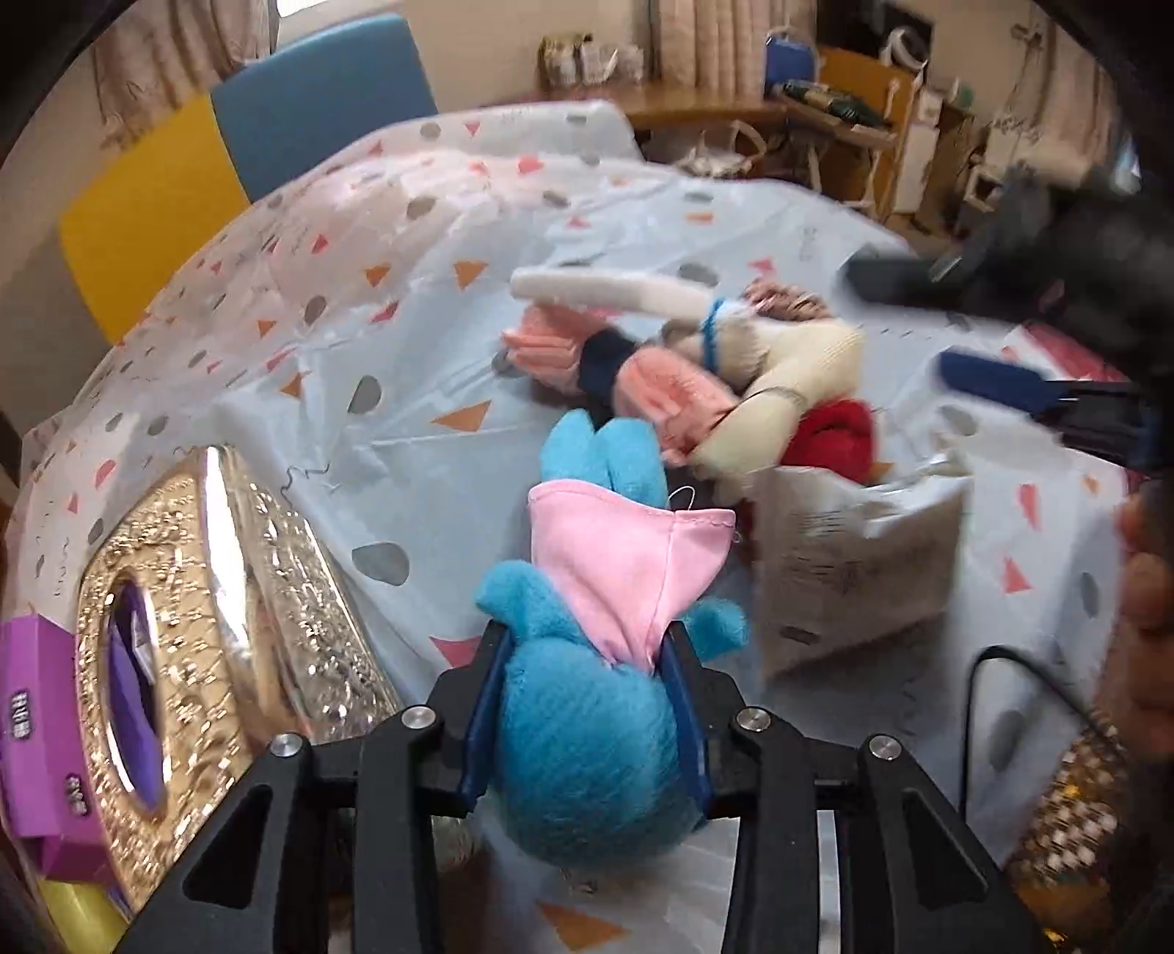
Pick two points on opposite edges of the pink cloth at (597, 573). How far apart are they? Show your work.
Real span ≈ 5.0 cm
Opposite edges: (531, 560), (702, 594)
Span in pixels = √((702 − 531)² + (594 − 560)²) = 174 px
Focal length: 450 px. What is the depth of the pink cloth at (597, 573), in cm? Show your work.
Distance = focal length × real span / span in pixels = 450 × 5.0 / 174 = 12.9 cm
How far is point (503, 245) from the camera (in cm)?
30.9
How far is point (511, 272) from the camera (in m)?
0.309
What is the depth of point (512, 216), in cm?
31.9
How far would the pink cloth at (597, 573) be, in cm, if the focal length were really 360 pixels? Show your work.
Distance = focal length × real span / span in pixels = 360 × 5.0 / 174 = 10.3 cm
